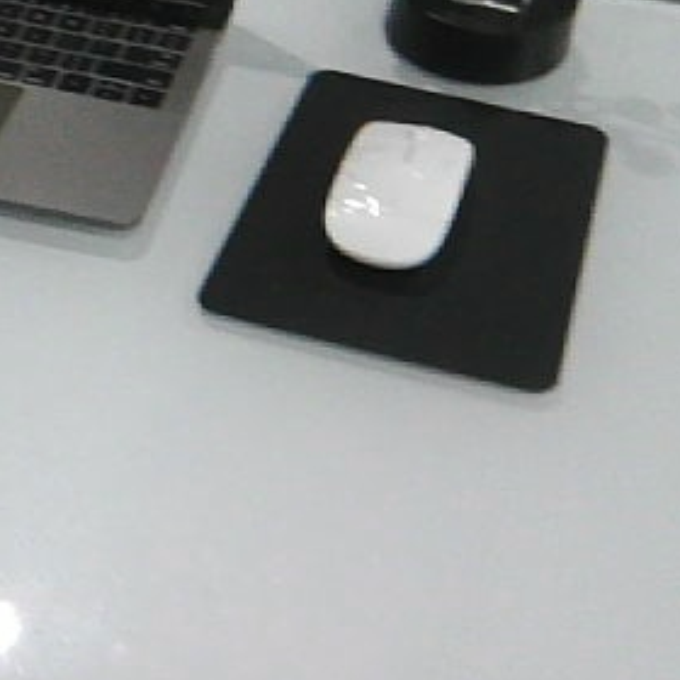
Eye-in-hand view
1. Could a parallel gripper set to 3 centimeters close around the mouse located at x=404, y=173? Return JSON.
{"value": false}
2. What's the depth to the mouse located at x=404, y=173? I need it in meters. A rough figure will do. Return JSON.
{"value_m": 0.57}
